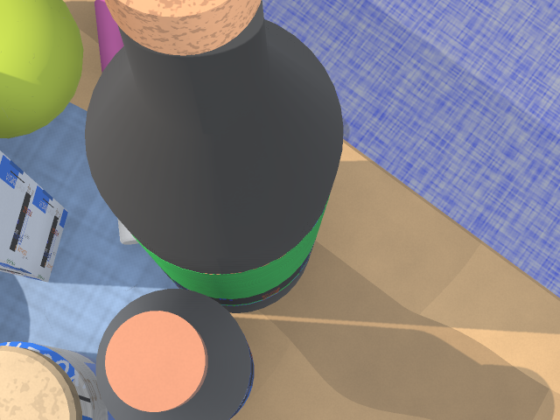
Operator: dist the bottle @ <215, 145> to the spot at <375, 112>?
Robot: 992 mm
Operator: Tell me the distance from the viewpoint to the bottle @ <215, 145>.
Robot: 211 mm
Operator: Camera-to-spot at <286, 38> range?
Robot: 246 mm
Operator: How far is the spot at <105, 124> from me, looking through this camera?
Robot: 237 mm
Operator: What's the distance to the spot at <375, 112> from the camera position?
Robot: 1186 mm
